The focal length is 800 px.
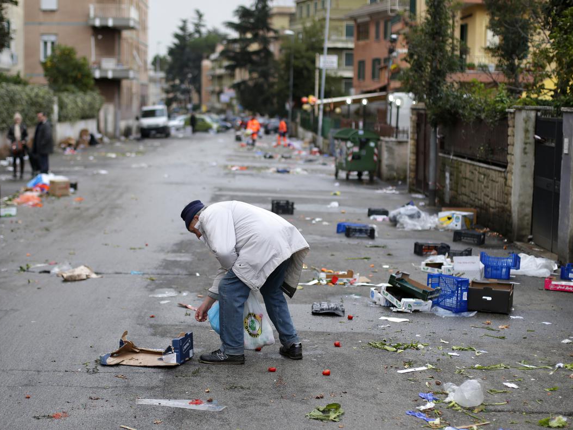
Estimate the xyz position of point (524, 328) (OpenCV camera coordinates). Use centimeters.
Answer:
(237, 113, 806)

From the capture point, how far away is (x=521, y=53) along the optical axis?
25.0 metres

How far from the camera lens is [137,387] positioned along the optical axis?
5.93 meters

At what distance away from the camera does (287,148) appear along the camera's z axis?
4686 cm

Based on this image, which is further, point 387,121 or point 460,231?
point 387,121

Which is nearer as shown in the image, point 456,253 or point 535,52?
point 456,253

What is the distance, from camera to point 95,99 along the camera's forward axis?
1950 inches

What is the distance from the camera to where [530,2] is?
23641mm

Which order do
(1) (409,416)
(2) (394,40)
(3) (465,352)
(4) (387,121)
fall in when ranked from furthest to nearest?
(4) (387,121), (2) (394,40), (3) (465,352), (1) (409,416)

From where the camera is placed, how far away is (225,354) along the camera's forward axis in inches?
258

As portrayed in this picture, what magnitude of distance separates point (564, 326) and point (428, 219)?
772 centimetres

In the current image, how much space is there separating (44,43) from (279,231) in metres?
56.6

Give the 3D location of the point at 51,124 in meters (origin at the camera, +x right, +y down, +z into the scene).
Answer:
(-11.61, -4.47, 38.94)

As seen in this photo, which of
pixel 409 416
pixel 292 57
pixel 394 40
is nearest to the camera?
pixel 409 416

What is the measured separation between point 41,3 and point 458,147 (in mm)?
47145

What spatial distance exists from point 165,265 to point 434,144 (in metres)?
10.9

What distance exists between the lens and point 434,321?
27.0 feet

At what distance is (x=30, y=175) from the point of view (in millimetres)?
24477

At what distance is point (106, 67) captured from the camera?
5817 cm

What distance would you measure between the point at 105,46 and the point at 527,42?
1624 inches

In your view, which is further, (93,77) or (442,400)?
(93,77)

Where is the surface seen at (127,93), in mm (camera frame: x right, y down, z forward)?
(-13618, -10456, 67790)

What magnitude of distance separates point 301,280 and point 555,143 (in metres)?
4.93
